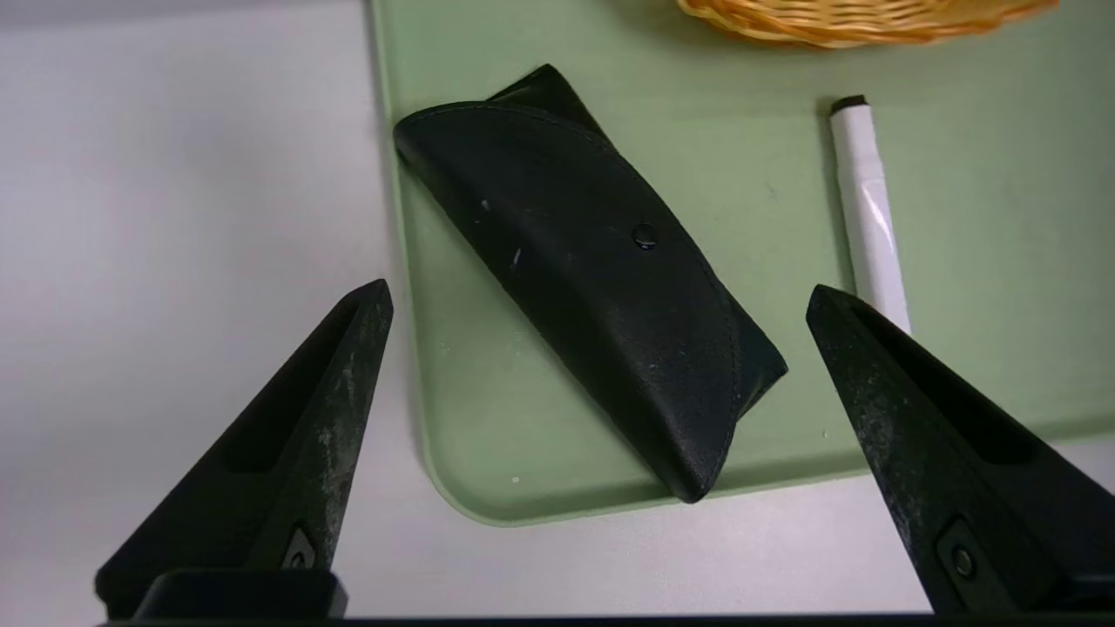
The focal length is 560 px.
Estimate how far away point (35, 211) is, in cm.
22.4
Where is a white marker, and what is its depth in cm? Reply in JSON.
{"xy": [873, 245], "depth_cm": 23.2}
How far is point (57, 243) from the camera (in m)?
0.225
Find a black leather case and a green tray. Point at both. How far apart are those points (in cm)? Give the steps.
Black leather case: at (575, 233), depth ≈ 20.0 cm
Green tray: at (706, 103), depth ≈ 24.3 cm
Difference across the image ≈ 8.7 cm
Depth difference = 24.3 - 20.0 = 4.3 cm
Total distance = √(difference across the image² + depth difference²) = √(8.7² + 4.3²) = 9.7 cm
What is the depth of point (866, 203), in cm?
23.2
